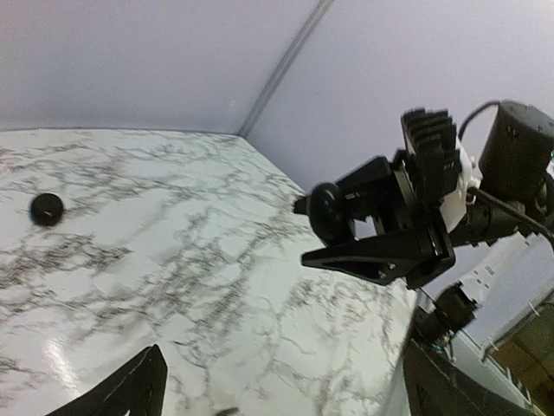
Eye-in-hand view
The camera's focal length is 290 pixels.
**Question:** The black round disc at column 47, row 205 within 170 mm of the fingers' ends? Return a boolean.
**Answer:** False

